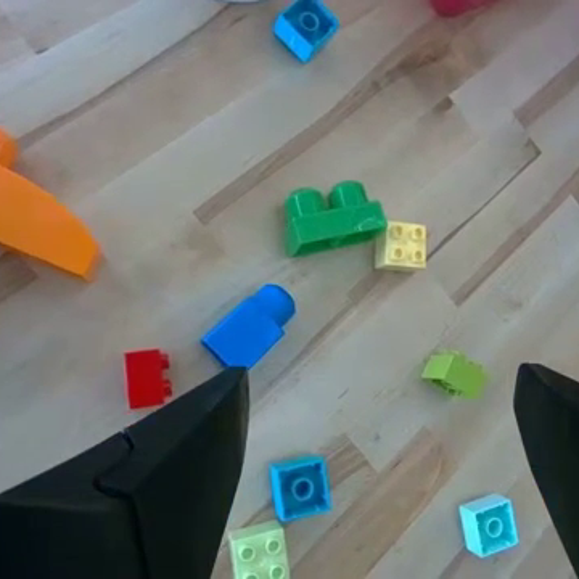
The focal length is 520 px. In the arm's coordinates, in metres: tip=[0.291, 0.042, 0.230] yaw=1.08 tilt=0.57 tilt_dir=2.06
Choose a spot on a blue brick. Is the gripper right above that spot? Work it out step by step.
Blue brick: pixel (250, 327)
Going straight down, the gripper lands at: (230, 366)
Gap right in the picture: about 0.007 m
Gap up in the picture: about 0.024 m
Picture right, in the arm's axes = (cos(yaw), sin(yaw)) = (cos(1.08), sin(1.08)) = (0.471, 0.882)
Picture up, in the arm's axes = (-sin(yaw), cos(yaw)) = (-0.882, 0.471)
Move = gap right * picture right + gap up * picture up = 0.007 * (0.471, 0.882) + 0.024 * (-0.882, 0.471) = (-0.018, 0.017) m
Target = tip + move = (0.291, 0.042) + (-0.018, 0.017) = (0.273, 0.059) m
Distance to move = sqrt((-0.018)^2 + 0.017^2) = 0.025 m
Lined up (within 0.02 m)? 0.025 >= 0.02, so no
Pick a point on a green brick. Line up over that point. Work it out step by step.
Green brick: pixel (335, 217)
Going straight down, the gripper lands at: (230, 366)
Gap right in the picture: about 0.061 m
Gap up in the picture: about 0.096 m
Picture right, in the arm's axes = (cos(yaw), sin(yaw)) = (cos(1.08), sin(1.08)) = (0.471, 0.882)
Picture up, in the arm's axes = (-sin(yaw), cos(yaw)) = (-0.882, 0.471)
Move = gap right * picture right + gap up * picture up = 0.061 * (0.471, 0.882) + 0.096 * (-0.882, 0.471) = (-0.056, 0.099) m
Target = tip + move = (0.291, 0.042) + (-0.056, 0.099) = (0.235, 0.141) m
Distance to move = sqrt((-0.056)^2 + 0.099^2) = 0.114 m
Lined up before the move (within 0.02 m)? 0.114 >= 0.02, so no
